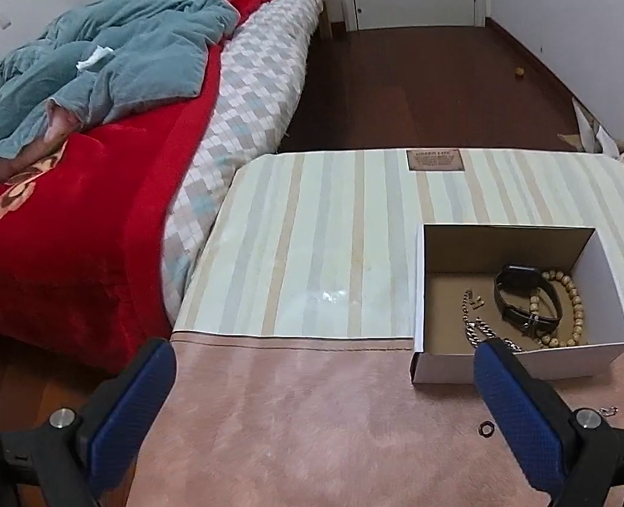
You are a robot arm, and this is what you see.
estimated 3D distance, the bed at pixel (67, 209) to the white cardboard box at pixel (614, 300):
26 inches
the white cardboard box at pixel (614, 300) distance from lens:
9 inches
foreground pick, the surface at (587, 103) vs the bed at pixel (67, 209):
The bed at pixel (67, 209)
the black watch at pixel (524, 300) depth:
13 inches
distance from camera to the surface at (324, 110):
58 inches
